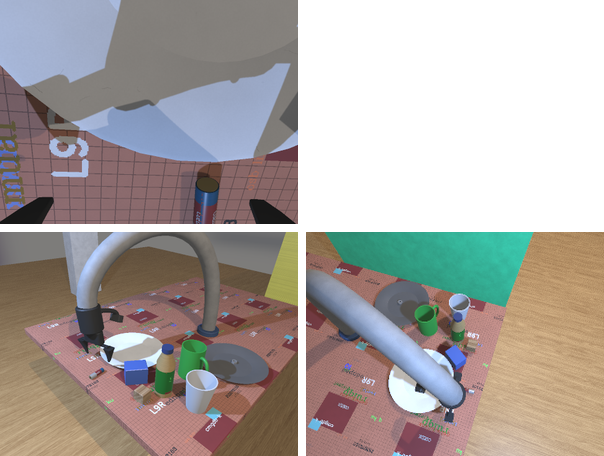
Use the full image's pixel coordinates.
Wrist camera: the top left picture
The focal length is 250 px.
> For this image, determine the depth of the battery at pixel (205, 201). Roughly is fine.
14 centimetres.
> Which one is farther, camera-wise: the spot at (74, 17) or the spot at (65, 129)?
The spot at (65, 129).
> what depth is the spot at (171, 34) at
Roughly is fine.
11 centimetres.
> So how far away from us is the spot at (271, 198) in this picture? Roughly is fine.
17 centimetres.
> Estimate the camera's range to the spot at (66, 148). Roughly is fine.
14 centimetres.
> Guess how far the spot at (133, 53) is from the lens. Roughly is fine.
11 centimetres.
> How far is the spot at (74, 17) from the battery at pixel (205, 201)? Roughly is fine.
12 centimetres.
